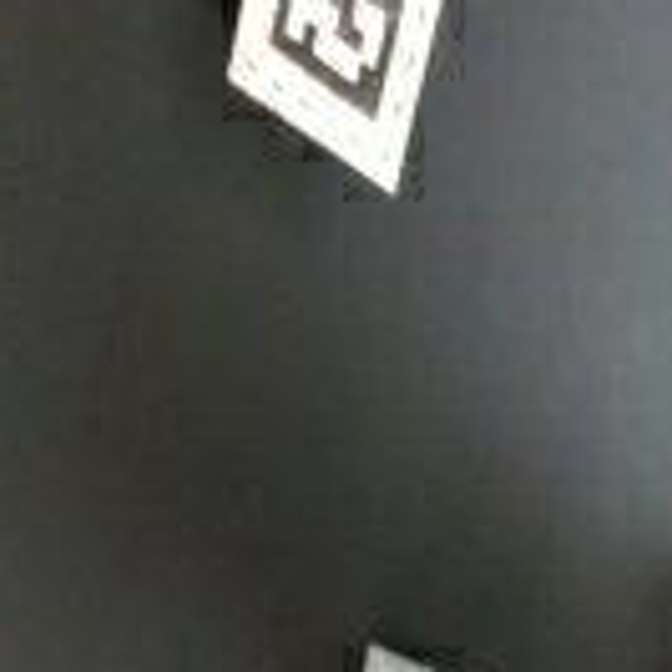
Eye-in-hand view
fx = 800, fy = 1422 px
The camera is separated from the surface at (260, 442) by 17.9 cm.
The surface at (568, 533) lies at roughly 18.4 cm from the camera.
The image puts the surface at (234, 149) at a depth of 16.9 cm.
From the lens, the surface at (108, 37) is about 16.5 cm away.
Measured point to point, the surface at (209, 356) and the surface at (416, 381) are 4.6 cm apart.
